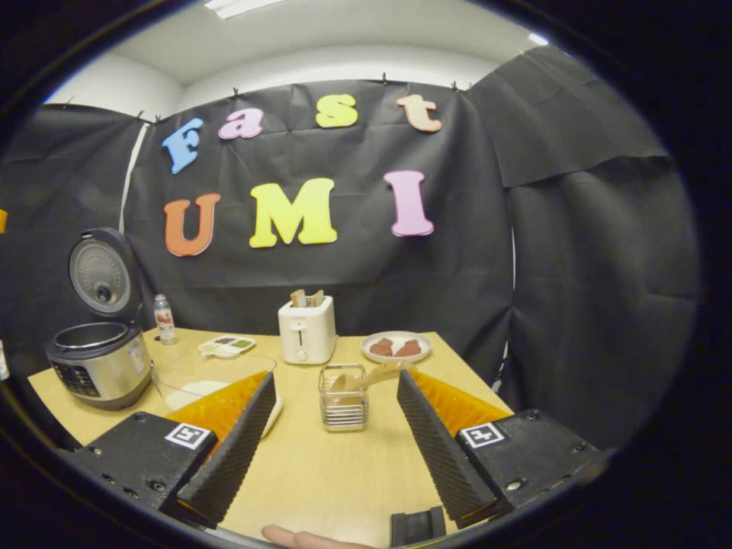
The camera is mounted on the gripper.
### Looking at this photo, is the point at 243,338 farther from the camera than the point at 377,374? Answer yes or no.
yes

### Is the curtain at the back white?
No, the curtain at the back is black.

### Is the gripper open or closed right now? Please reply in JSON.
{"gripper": "open"}

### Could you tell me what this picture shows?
A wide-angle view past two gripper jaws shows a light wooden table set with kitchen items, in front of a black curtain decorated with colourful letters.

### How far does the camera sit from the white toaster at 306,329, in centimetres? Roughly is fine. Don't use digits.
fifty-nine centimetres

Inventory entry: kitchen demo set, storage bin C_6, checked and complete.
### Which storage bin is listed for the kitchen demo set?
The kitchen demo set is listed in storage bin C_6.

